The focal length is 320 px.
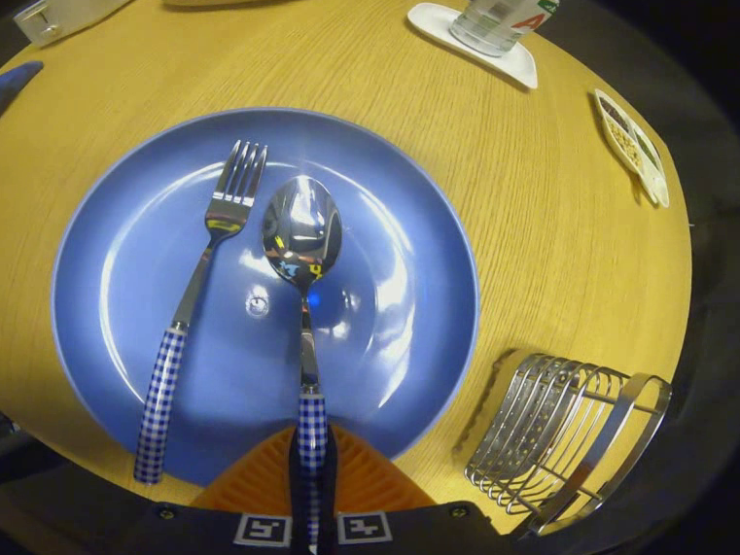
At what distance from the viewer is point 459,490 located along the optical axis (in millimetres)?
169

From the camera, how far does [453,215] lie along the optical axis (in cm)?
15.3

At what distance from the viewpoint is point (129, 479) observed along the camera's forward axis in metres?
0.11

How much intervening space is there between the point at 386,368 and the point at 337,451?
6.0 cm

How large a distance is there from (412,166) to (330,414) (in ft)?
0.49

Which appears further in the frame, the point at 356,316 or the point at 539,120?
the point at 539,120

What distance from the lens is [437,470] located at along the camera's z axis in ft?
0.54

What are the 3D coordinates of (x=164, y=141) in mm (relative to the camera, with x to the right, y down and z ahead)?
(-93, -79, 116)

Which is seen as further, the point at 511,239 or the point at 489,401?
the point at 511,239

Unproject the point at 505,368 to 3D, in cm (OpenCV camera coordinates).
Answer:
(8.5, 6.1, 17.6)

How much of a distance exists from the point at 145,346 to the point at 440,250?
0.16m

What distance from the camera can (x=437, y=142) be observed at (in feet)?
0.63

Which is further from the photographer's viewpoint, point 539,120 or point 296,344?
point 539,120

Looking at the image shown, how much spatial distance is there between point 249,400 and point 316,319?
59 mm

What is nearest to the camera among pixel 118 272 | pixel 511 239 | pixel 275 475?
pixel 275 475

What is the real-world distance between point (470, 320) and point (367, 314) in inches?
2.05

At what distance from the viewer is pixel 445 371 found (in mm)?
148

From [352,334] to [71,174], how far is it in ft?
0.71

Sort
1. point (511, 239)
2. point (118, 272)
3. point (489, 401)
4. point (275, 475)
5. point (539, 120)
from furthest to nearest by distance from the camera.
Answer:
point (539, 120) → point (511, 239) → point (489, 401) → point (118, 272) → point (275, 475)

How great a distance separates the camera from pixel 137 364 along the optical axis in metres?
0.12

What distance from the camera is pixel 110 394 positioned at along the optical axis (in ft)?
0.36

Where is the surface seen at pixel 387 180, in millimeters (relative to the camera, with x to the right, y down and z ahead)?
(10, -58, 159)

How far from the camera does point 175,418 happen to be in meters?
0.12
